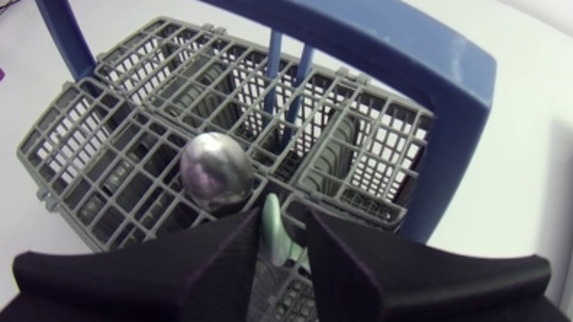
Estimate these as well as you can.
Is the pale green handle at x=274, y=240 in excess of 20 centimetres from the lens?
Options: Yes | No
No
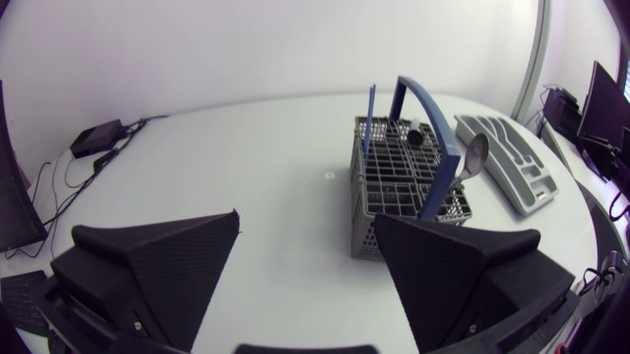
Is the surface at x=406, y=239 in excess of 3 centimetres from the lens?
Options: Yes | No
Yes
